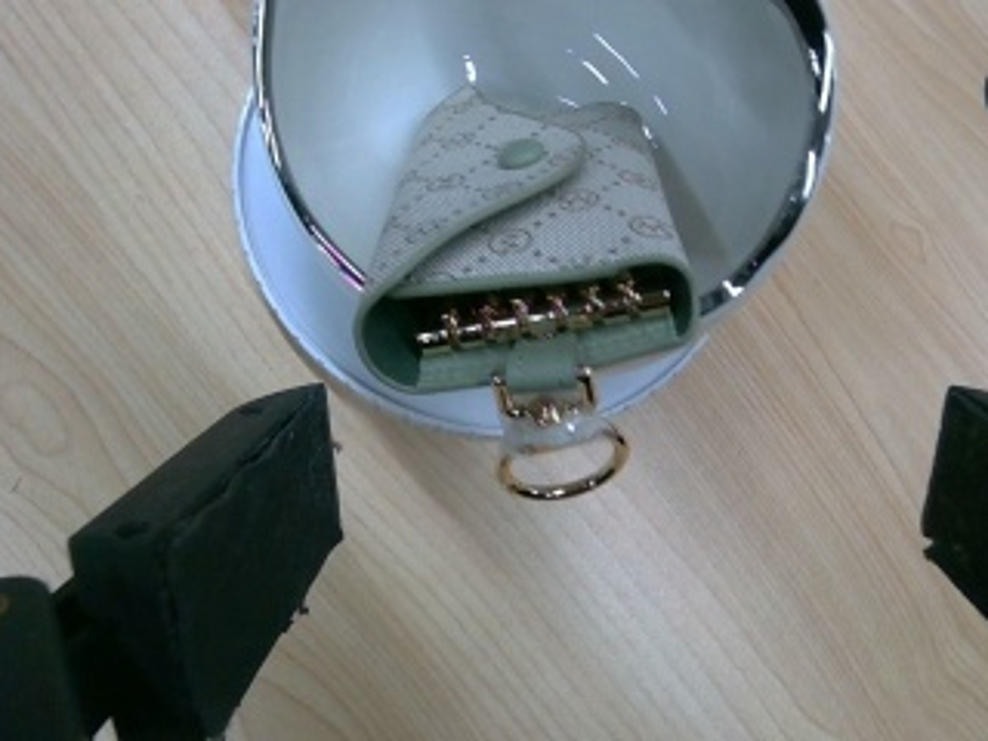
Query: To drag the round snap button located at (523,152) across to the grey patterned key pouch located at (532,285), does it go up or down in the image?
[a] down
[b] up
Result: a
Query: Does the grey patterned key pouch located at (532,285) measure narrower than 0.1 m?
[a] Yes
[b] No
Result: a
